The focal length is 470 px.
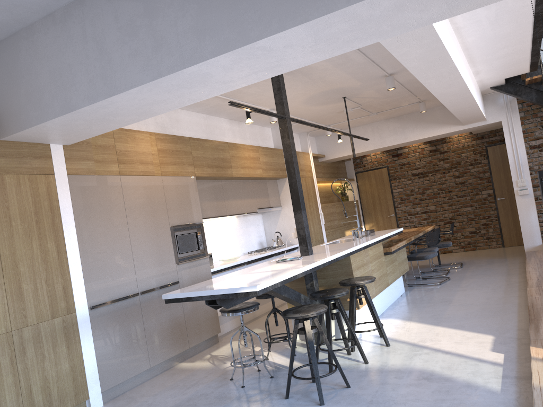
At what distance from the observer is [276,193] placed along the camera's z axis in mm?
7818

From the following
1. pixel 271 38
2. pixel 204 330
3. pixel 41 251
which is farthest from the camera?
pixel 204 330

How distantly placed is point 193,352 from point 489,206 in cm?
727

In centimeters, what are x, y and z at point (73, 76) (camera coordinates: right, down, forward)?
(-132, -90, 313)

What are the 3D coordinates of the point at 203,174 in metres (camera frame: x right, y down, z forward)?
(-0.84, -0.45, 5.77)

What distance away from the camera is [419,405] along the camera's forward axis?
2.98 meters

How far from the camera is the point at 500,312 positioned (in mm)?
4812

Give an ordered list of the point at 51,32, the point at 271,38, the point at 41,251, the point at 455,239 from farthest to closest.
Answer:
the point at 455,239, the point at 41,251, the point at 51,32, the point at 271,38

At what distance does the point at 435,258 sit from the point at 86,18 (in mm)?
8376

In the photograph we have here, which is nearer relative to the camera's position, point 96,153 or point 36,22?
point 36,22

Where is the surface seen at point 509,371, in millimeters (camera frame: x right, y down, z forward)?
(1658, 1123, 3279)

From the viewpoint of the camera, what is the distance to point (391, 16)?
2.43 metres

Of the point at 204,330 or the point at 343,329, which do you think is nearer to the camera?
the point at 343,329

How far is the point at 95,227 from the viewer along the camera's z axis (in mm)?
4209

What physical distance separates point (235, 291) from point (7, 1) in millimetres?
2355

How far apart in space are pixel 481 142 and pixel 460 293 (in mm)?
4900

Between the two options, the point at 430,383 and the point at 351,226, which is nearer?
the point at 430,383

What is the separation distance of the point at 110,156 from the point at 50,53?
1.39 metres

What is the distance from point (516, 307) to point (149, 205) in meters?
3.98

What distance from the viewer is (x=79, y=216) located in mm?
4071

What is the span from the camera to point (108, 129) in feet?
12.4

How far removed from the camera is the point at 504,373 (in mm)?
3255

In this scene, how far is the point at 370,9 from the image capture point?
2.31m
